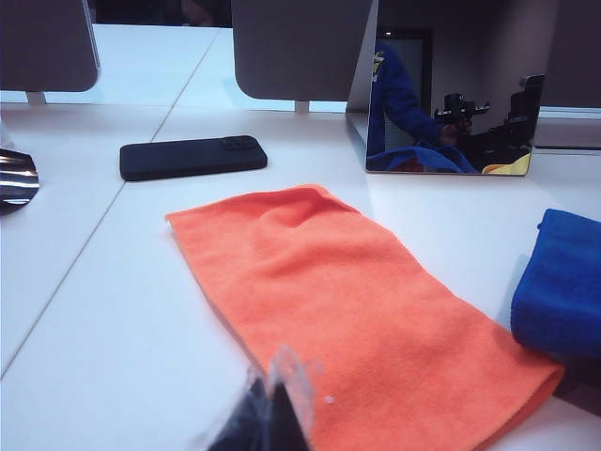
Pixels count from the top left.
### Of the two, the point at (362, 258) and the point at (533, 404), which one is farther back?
the point at (362, 258)

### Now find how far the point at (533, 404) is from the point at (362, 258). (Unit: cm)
roughly 14.4 cm

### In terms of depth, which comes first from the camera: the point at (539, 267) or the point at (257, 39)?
the point at (539, 267)

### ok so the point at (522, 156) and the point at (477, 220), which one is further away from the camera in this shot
the point at (522, 156)

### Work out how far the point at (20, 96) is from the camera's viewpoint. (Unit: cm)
roughly 66.6 cm

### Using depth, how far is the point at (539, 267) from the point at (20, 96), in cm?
roughly 75.0 cm

